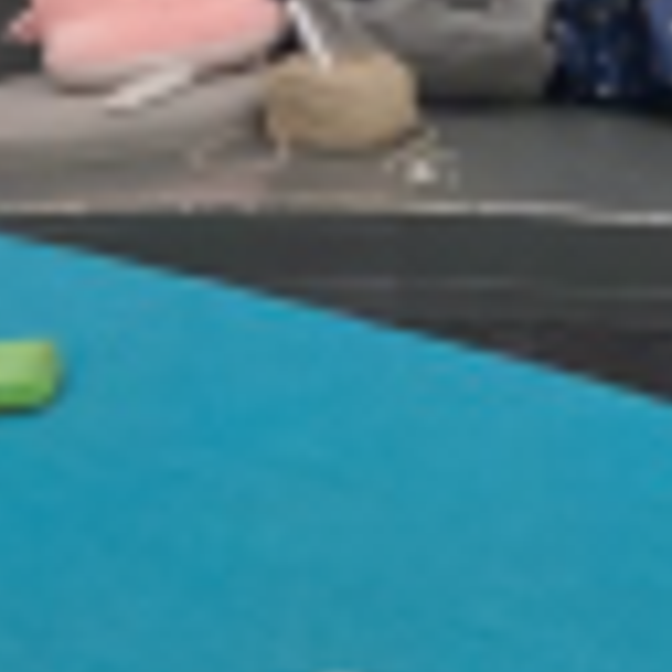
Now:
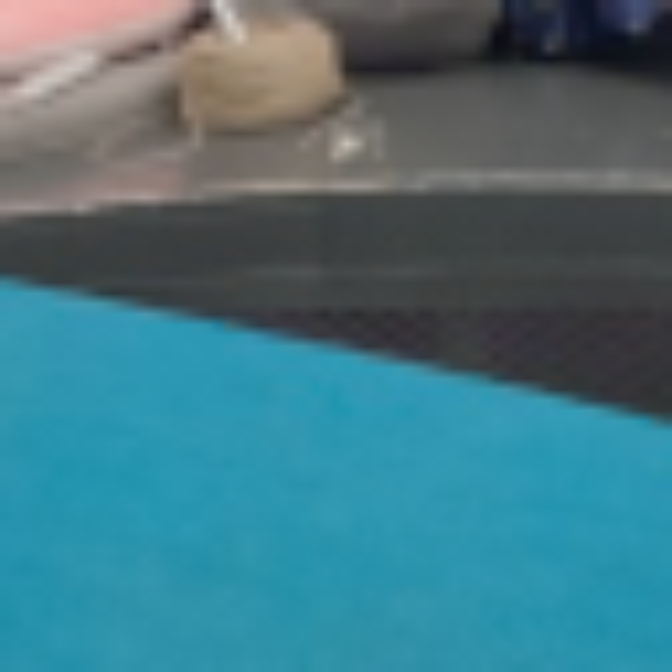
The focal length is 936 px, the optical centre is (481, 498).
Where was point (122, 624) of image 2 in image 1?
[267, 519]
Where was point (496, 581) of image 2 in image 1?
[562, 507]
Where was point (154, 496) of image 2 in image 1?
[285, 432]
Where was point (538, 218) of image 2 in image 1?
[590, 247]
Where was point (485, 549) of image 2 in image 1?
[553, 485]
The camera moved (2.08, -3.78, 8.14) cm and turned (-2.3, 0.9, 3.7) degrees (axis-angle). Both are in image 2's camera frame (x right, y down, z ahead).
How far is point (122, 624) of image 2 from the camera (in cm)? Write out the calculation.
Match in image 1: (267, 519)
Lens distortion: too large to triangulate
Depth by eye ≈ 26.0 cm
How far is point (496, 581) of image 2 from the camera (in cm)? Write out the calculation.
Match in image 1: (562, 507)
Lens distortion: small
With the camera's turn undone = (562, 507) rotated by (2.3, -0.9, -3.7) degrees = (546, 465)
Parallax in y = 465 - 581 = -116 px
Pixels from centre = 465 - 498 = -33 px
Depth = (focal length × move down - pixels from centre × move ahead) / parallax = (936 × (-3.78) - (-33) × 8.14) / (-116) = (-3538.08 - (-268.62)) / (-116) = -3269.46 / (-116) = 28.2 cm
